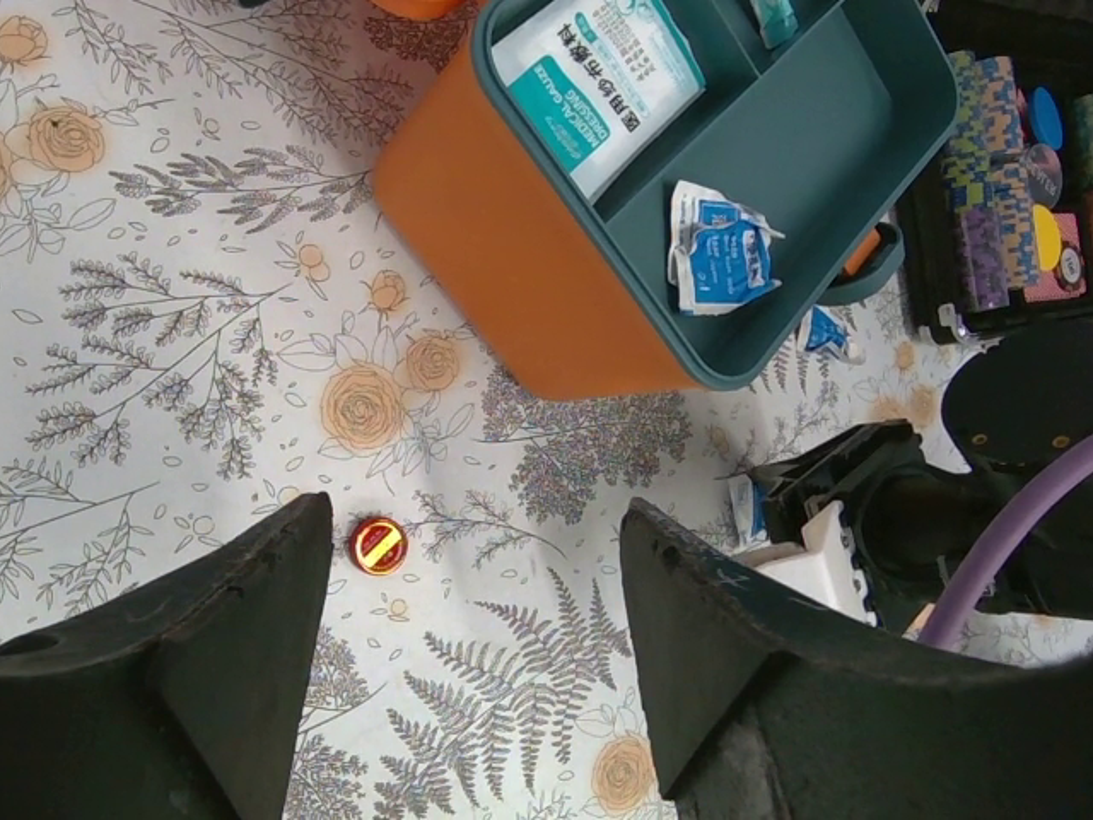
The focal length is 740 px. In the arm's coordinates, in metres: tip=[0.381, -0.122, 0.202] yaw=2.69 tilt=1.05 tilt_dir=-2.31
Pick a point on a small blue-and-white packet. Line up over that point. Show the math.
Small blue-and-white packet: at (721, 234)
Spot straight below the gripper: (284, 501)
Gap right in the picture ~ 0.142 m
Gap up in the picture ~ 0.104 m
Picture right, in the arm's axes = (cos(yaw), sin(yaw)) = (cos(2.69), sin(2.69)) = (-0.900, 0.436)
Picture up, in the arm's axes = (-sin(yaw), cos(yaw)) = (-0.436, -0.900)
Move = gap right * picture right + gap up * picture up = 0.142 * (-0.900, 0.436) + 0.104 * (-0.436, -0.900) = (-0.173, -0.032) m
New position = tip + move = (0.381, -0.122) + (-0.173, -0.032) = (0.208, -0.154) m
Length of the move = sqrt((-0.173)**2 + (-0.032)**2) = 0.176 m
Lined up before the move (within 0.02 m)? 0.176 >= 0.02, so no
